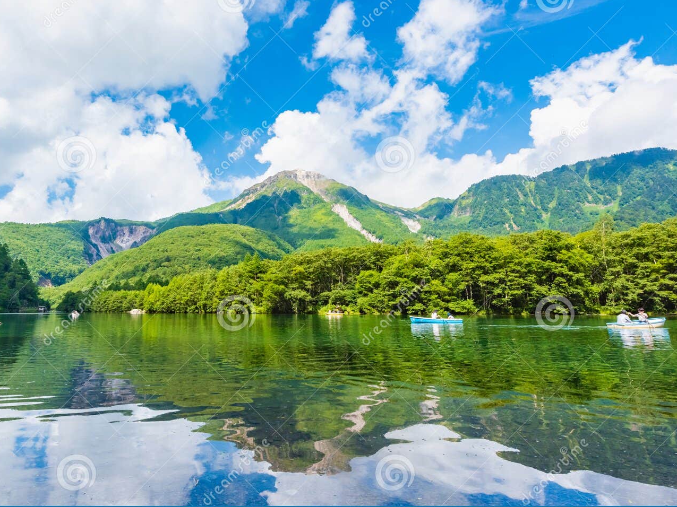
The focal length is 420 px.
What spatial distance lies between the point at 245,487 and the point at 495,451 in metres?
5.99

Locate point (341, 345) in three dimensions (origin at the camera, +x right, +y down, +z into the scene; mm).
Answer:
(174, 7528, 34404)

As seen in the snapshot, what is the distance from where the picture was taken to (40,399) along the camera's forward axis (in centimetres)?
1554

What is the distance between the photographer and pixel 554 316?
78035mm

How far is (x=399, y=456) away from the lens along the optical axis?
32.9 ft

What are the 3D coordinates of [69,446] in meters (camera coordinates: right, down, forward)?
(-6.85, 4.92, 10.37)

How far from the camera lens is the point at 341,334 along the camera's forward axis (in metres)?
45.5

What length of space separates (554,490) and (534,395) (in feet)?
27.6

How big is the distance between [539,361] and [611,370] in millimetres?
3647

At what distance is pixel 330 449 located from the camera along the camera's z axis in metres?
10.4

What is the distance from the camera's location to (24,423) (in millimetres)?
12333

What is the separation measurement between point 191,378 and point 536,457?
15474 millimetres

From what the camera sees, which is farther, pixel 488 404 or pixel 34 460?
pixel 488 404

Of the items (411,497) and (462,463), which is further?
(462,463)

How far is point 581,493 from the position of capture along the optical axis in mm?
8176

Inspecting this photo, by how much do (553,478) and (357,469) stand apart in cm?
395

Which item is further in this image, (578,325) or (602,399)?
(578,325)

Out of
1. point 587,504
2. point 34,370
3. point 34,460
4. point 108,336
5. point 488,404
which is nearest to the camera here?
point 587,504

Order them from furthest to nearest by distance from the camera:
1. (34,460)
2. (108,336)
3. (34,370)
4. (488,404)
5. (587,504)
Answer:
1. (108,336)
2. (34,370)
3. (488,404)
4. (34,460)
5. (587,504)

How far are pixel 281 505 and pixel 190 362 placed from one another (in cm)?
1966

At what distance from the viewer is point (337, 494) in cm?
797

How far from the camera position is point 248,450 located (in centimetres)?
1026

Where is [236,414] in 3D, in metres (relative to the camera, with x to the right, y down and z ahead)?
(-3.33, 5.24, 13.52)
